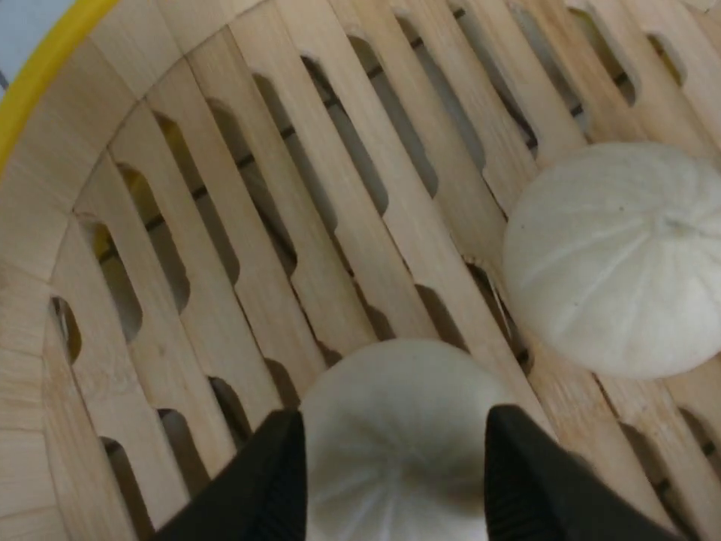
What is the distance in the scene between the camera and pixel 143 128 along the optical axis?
0.611ft

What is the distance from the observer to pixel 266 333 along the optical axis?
17.1cm

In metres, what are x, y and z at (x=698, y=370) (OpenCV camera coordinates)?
(0.081, 0.024, 0.162)

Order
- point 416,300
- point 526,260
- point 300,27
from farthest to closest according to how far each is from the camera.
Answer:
point 300,27 → point 416,300 → point 526,260

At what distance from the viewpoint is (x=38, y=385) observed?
0.520 ft

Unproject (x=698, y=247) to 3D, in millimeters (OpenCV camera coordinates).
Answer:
(65, -4, 131)

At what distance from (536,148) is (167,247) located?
10.2cm

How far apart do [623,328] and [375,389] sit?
5.1 cm

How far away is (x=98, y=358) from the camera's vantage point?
0.166 m

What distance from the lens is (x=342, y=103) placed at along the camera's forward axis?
0.191 metres

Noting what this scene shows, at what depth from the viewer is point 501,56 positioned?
18.9cm

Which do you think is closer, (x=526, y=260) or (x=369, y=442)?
(x=369, y=442)

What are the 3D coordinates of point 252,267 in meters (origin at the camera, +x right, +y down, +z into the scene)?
(-0.028, -0.001, 0.177)

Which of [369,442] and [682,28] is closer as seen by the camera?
[369,442]

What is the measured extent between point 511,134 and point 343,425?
0.097 m

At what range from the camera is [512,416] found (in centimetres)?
10.9

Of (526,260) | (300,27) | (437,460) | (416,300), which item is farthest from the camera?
(300,27)

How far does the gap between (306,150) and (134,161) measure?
4.6 cm

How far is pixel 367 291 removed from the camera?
17.2 cm

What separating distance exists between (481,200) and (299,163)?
0.170ft

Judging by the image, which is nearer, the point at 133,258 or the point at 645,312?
the point at 645,312

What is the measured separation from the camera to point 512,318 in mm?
169
